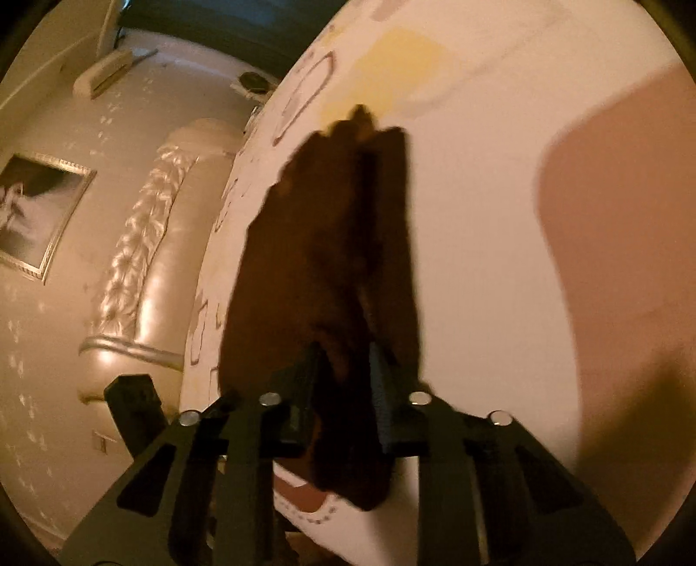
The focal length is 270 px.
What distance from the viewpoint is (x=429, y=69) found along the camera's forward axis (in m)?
0.16

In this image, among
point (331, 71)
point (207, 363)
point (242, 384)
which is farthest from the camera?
point (207, 363)

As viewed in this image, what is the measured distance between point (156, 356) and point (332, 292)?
1.10m

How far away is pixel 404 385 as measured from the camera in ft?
0.28

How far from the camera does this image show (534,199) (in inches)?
3.42

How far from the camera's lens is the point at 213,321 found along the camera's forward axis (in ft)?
1.89

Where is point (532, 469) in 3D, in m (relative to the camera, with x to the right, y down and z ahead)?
(0.050, 0.051, 0.046)

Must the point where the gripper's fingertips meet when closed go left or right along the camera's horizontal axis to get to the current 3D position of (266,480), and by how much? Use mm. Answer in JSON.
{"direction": "left", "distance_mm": 20}

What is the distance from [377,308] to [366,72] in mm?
300

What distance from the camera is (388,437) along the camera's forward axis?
0.07 meters

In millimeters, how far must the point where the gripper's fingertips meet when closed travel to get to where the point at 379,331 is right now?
20

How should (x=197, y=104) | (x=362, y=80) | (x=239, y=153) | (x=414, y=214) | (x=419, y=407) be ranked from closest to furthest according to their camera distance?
(x=419, y=407) → (x=414, y=214) → (x=362, y=80) → (x=239, y=153) → (x=197, y=104)

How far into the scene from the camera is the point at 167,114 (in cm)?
151.0

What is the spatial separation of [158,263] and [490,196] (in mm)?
1335

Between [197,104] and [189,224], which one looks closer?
[189,224]

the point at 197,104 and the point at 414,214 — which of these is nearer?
the point at 414,214

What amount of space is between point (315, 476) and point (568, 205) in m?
0.17

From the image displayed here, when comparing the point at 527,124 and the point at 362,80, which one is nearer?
the point at 527,124

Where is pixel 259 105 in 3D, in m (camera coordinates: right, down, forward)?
(-0.774, -1.566, 1.920)

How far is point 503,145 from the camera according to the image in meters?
0.10

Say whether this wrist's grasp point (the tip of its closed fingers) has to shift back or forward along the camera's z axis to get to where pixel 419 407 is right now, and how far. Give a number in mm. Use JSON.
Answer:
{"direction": "back", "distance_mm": 56}

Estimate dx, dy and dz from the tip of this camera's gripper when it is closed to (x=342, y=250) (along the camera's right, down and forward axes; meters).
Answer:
(-0.003, -0.055, 0.025)

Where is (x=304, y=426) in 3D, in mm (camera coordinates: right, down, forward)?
(-12, 41, 68)

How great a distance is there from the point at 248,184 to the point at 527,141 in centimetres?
70.8

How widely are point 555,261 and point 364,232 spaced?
105 millimetres

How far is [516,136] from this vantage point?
0.315 feet

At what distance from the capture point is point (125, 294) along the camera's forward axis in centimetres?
93.0
